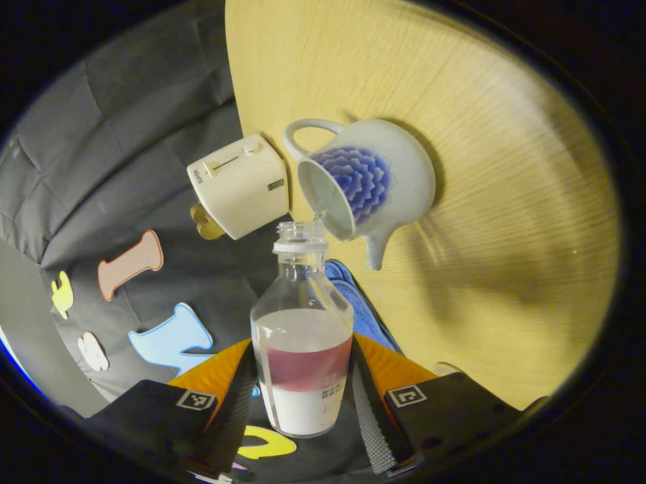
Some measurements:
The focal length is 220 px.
> Depth estimate for the white teapot at (376, 185), please. Use a full sentence.
The estimated depth of the white teapot at (376, 185) from the camera is 104 millimetres.
> Depth estimate for pixel (136, 243), please. Use a full sentence.
The estimated depth of pixel (136, 243) from the camera is 476 millimetres.
> Depth estimate for pixel (309, 190), please. Use a full sentence.
The estimated depth of pixel (309, 190) from the camera is 140 millimetres.
> Depth estimate for pixel (287, 240), please. Use a full sentence.
The estimated depth of pixel (287, 240) from the camera is 112 millimetres.
> Depth estimate for pixel (250, 156), please. Use a full sentence.
The estimated depth of pixel (250, 156) from the camera is 308 millimetres.
> Depth estimate for pixel (445, 283), please. Use a full sentence.
The estimated depth of pixel (445, 283) from the camera is 178 millimetres.
